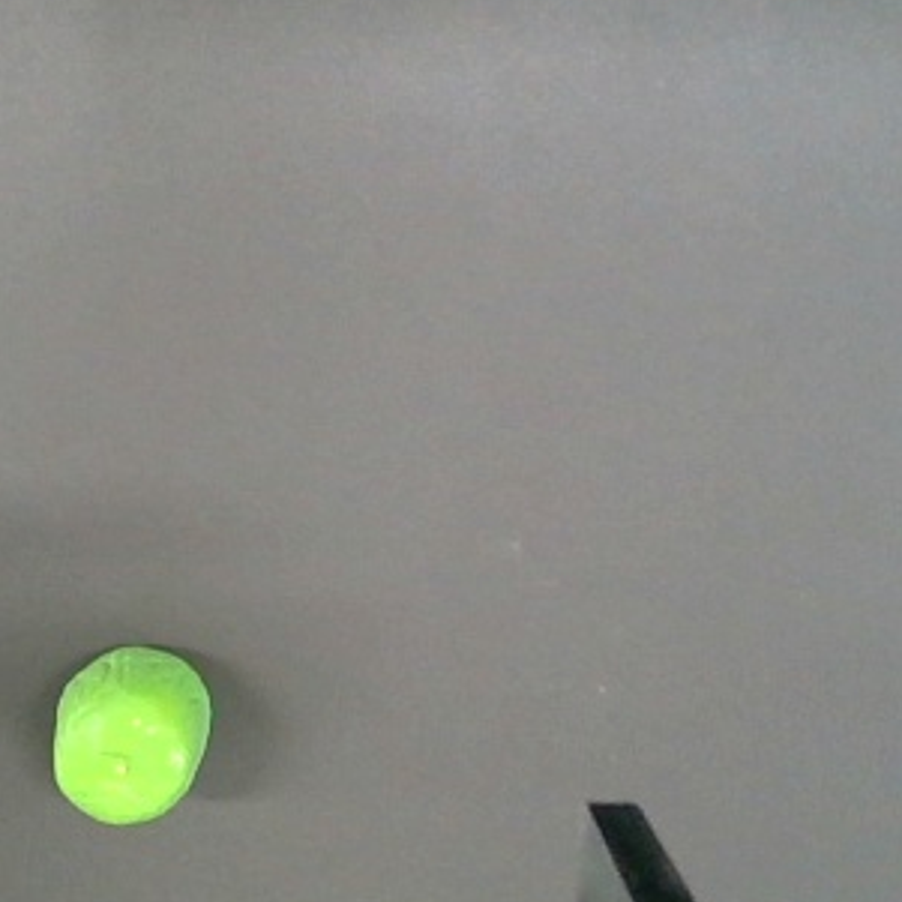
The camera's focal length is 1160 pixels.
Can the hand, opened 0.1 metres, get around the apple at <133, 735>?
yes

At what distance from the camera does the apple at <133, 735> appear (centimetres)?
50.9 centimetres

